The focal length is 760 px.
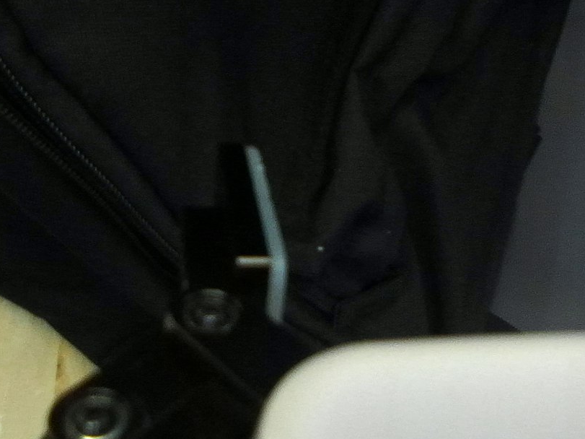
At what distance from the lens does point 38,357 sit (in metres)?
0.297

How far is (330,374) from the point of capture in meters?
0.080

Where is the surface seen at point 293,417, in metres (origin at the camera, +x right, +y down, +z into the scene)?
(0.000, 0.019, 0.076)

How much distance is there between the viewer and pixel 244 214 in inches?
4.75

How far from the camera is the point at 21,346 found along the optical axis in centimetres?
29.1

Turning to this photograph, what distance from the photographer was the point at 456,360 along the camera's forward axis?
82 millimetres

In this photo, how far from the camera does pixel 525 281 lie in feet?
2.305

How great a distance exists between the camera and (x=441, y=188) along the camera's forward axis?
0.387 m

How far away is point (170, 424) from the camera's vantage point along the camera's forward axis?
3.83 inches

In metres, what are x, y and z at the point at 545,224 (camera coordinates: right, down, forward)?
(0.212, 0.003, 0.696)

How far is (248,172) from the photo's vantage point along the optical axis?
0.131 metres

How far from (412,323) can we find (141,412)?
28.3 cm

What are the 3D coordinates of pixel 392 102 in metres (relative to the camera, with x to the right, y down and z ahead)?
(0.045, -0.055, 0.361)
